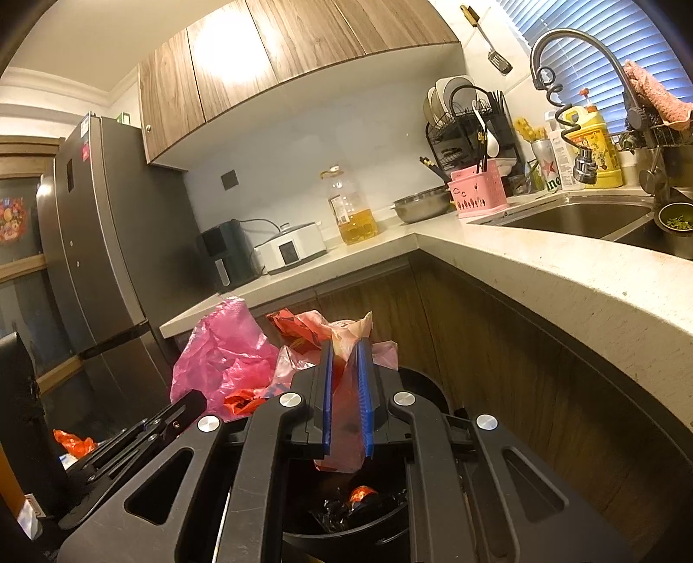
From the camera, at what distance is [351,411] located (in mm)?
125

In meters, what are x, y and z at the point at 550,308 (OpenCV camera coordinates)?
(0.171, 0.021, 0.174)

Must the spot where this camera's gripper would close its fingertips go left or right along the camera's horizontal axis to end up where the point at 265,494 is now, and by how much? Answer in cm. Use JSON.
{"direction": "left", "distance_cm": 1.8}

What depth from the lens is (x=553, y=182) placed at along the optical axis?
0.618 m

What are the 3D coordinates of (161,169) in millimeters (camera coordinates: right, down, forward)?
(-945, -587, 1054)

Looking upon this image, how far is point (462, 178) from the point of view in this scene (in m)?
0.644

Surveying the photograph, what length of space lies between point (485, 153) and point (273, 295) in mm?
721

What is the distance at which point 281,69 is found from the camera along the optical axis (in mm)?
815

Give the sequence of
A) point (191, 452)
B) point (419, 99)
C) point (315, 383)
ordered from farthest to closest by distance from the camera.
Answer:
point (419, 99), point (315, 383), point (191, 452)

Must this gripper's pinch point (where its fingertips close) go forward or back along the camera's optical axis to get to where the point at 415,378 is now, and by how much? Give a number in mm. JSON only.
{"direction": "forward", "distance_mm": 137}

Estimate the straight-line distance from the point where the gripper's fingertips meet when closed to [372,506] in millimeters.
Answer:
231

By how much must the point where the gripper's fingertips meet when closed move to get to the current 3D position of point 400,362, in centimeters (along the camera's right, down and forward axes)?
(18.3, 22.5, 71.5)

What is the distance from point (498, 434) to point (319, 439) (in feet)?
0.166

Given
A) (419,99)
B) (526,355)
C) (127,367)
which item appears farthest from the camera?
(419,99)

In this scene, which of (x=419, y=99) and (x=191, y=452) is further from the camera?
(x=419, y=99)

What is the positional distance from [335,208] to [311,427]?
3.509 ft

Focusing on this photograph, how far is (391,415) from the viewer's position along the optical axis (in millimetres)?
74

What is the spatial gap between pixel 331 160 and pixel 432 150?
1.702 feet

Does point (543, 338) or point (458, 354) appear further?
point (458, 354)

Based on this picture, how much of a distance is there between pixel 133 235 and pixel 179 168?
1.876 ft

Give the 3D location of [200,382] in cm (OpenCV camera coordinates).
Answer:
(-10.6, 7.3, 16.8)

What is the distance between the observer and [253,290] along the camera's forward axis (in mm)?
814

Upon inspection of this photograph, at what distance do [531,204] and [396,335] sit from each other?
0.565 m

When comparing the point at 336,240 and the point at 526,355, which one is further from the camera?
the point at 336,240

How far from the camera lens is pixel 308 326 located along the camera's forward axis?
135 mm

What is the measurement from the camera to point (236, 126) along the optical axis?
1.051 meters

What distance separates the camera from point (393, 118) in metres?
1.166
